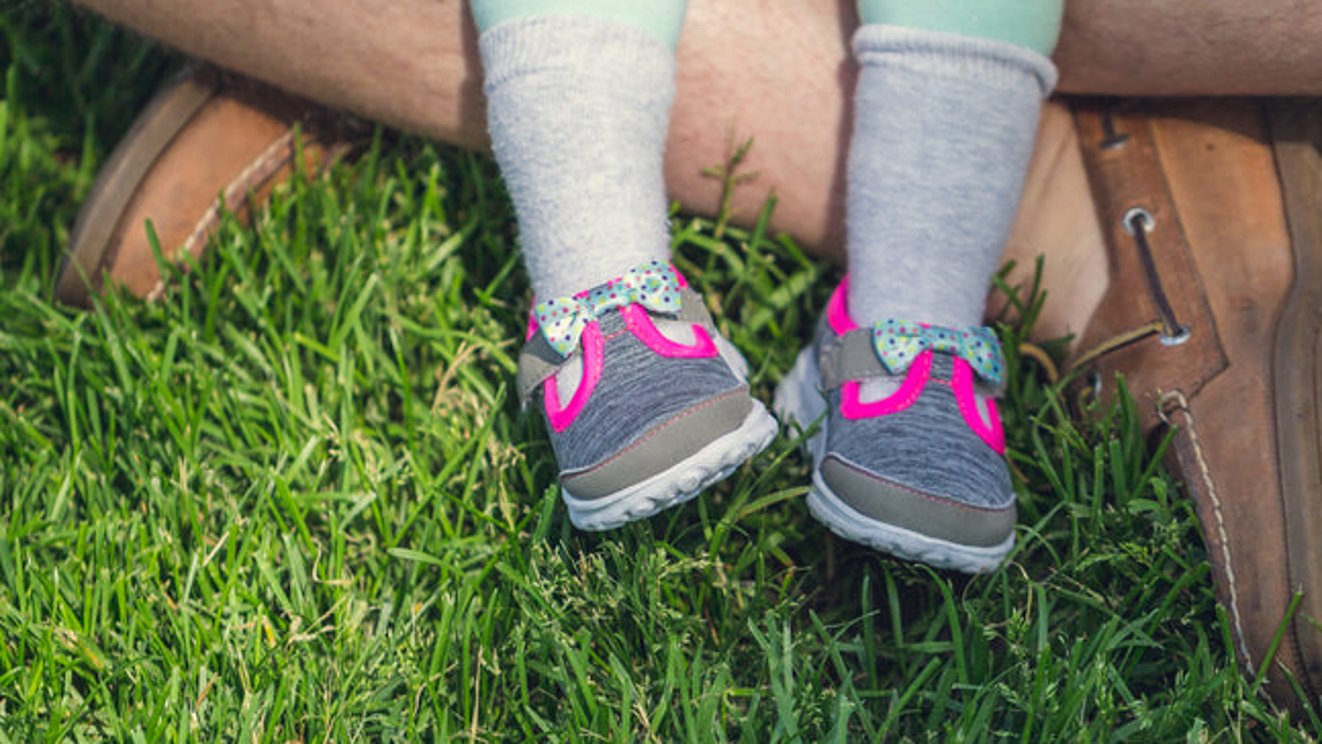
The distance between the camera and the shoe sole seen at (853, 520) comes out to 21.5 inches.
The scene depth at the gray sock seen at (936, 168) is 22.7 inches.
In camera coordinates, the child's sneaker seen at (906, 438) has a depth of 21.8 inches.
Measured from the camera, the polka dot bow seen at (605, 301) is 21.9 inches away.
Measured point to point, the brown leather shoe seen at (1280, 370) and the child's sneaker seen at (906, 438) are 4.7 inches apart.
